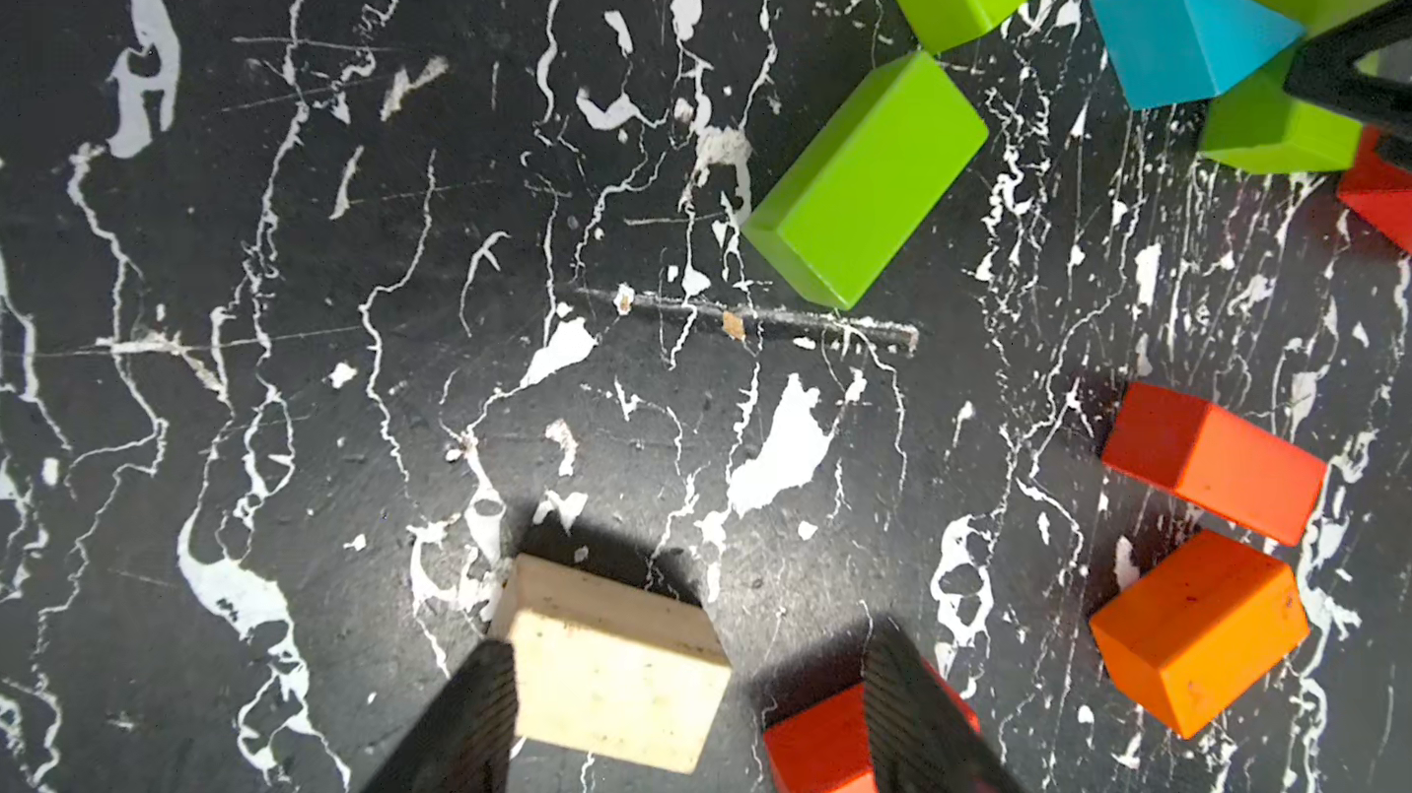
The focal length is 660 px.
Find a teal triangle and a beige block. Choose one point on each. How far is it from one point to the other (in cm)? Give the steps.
Teal triangle: pixel (1244, 31), depth ≈ 19.3 cm
Beige block: pixel (620, 654), depth ≈ 16.4 cm
Gap in the image plane ≈ 23.7 cm
Depth gap = 19.3 − 16.4 = 2.9 cm
Distance = √(gap in the image plane² + depth gap²) = √(23.7² + 2.9²) = 23.9 cm
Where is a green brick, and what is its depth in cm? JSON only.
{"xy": [1271, 133], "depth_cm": 20.1}
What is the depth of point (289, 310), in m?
0.16
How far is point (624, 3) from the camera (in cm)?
17.7
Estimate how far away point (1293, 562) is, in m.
0.26
